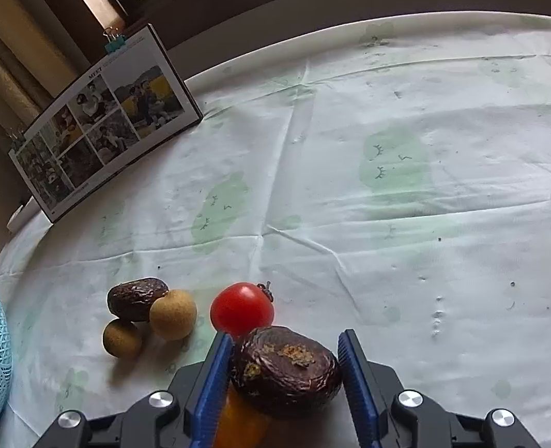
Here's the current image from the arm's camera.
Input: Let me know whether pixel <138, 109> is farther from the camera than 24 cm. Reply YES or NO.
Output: YES
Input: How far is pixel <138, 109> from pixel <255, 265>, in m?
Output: 0.285 m
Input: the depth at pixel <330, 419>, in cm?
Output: Estimated at 10.9 cm.
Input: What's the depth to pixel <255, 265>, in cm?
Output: Around 17.9 cm.
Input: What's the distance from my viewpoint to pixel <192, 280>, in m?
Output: Roughly 0.194 m from the viewpoint.
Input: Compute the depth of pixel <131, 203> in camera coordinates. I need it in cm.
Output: 30.4 cm.
